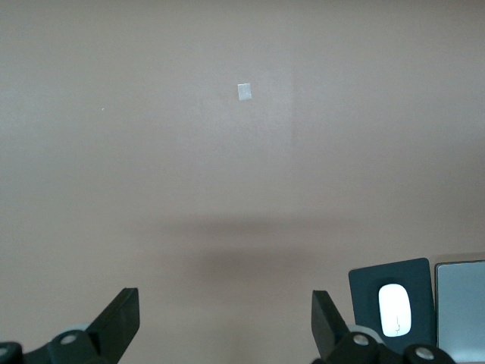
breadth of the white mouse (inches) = 2.3
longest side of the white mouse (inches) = 4.1
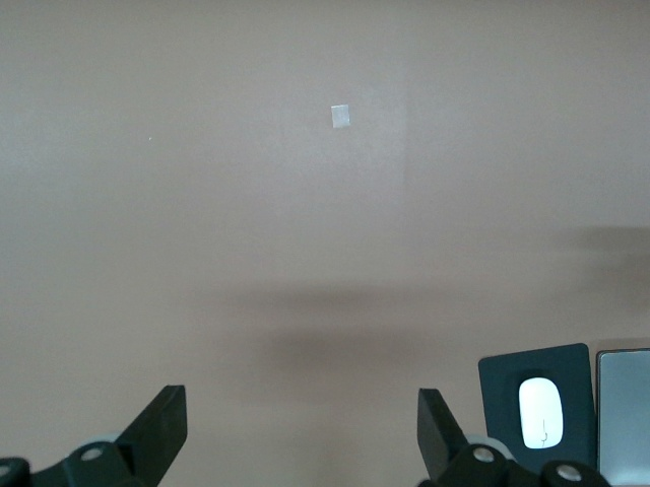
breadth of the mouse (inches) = 2.3
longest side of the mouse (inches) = 4.1
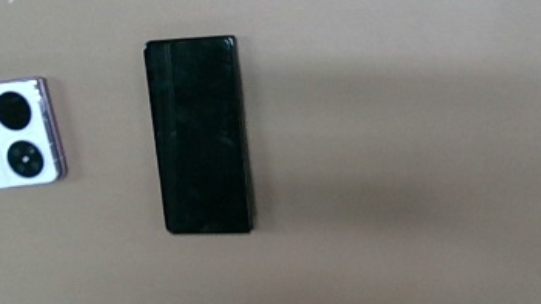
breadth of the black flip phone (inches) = 2.9
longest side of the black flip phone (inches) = 6.1
